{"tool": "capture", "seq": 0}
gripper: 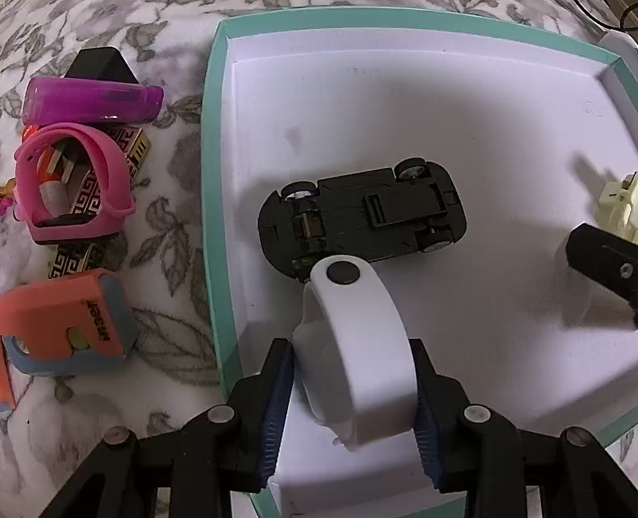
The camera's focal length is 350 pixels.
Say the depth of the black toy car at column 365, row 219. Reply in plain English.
12.0 cm.

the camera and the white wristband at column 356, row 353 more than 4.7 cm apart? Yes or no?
yes

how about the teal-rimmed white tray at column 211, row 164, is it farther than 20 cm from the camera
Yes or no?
no

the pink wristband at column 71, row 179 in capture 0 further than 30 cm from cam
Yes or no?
no

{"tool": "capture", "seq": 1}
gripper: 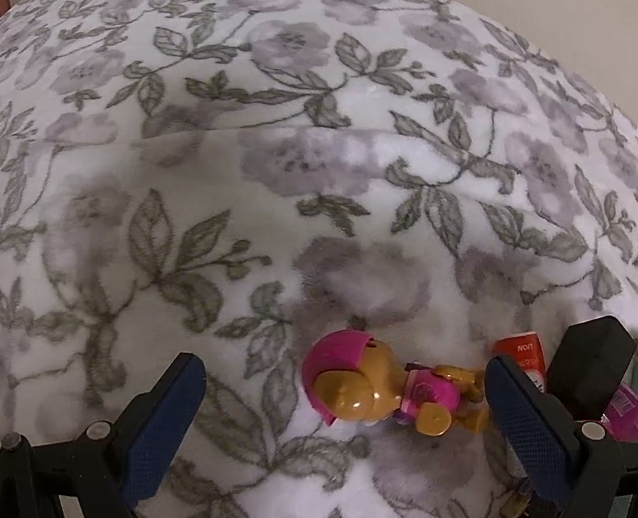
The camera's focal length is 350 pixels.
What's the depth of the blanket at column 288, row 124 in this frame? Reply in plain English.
The depth is 19.8 cm.

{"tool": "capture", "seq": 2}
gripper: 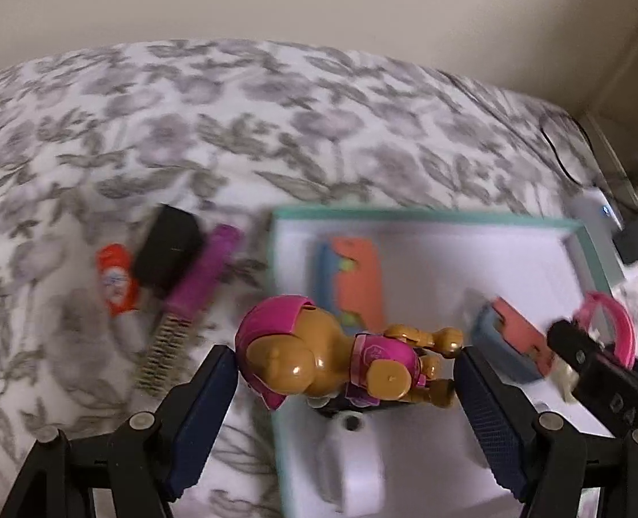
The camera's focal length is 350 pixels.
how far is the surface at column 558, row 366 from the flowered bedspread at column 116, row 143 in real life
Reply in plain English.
43.7 cm or so.

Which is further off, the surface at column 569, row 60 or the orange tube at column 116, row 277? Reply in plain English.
The surface at column 569, row 60 lies farther out.

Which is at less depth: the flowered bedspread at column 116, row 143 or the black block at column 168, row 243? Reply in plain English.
The black block is in front.

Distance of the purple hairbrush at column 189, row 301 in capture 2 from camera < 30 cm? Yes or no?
yes

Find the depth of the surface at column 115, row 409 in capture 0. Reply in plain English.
Roughly 12.4 cm from the viewpoint.

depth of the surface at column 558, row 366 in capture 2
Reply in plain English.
I'd say 22.7 cm.

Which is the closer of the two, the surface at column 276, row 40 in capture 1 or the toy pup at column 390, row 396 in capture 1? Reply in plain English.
The toy pup at column 390, row 396 in capture 1 is nearer.

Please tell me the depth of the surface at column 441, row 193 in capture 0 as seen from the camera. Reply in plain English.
Close to 12.1 cm.

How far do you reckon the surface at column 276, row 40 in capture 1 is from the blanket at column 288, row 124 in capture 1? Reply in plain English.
Close to 9.1 cm.

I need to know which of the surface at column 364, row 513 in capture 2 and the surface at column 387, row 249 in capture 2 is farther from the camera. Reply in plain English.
The surface at column 387, row 249 in capture 2, I'd say.

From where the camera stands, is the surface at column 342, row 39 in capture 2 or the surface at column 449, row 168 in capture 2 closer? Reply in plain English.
Closer: the surface at column 449, row 168 in capture 2

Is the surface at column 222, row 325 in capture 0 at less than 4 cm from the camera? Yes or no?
no

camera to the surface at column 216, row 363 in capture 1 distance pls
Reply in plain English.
Depth: 14.9 cm.

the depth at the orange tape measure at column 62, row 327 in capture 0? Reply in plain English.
It's 10.7 cm away.

